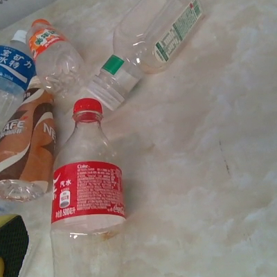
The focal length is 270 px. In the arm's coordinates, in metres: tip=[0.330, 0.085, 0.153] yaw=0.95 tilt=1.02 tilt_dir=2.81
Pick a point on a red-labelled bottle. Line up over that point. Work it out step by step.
Red-labelled bottle: pixel (89, 192)
Spot straight below the gripper: (238, 252)
Error right in the image ≈ -0.101 m
Error up in the image ≈ 0.045 m
Image right, in the arm's axes = (cos(yaw), sin(yaw)) = (cos(0.95), sin(0.95)) = (0.582, 0.813)
Image up, in the arm's axes = (-sin(yaw), cos(yaw)) = (-0.813, 0.582)
Move = error right · image right + error up · image up = -0.101 · (0.582, 0.813) + 0.045 · (-0.813, 0.582) = (-0.095, -0.056) m
New position = tip + move = (0.330, 0.085) + (-0.095, -0.056) = (0.235, 0.029) m
Distance to move = √((-0.095)² + (-0.056)²) = 0.110 m
Lined up before the move (within 0.02 m)? 0.110 ≥ 0.02, so no
